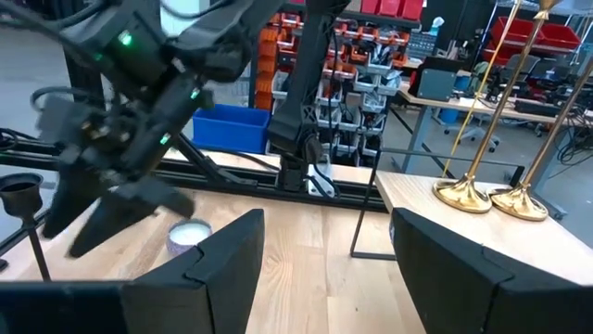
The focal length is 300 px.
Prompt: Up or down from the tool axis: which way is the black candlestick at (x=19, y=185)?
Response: Down

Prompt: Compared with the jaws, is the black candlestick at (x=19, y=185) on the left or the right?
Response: Left

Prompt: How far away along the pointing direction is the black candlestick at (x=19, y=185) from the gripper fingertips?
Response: 12.9 centimeters

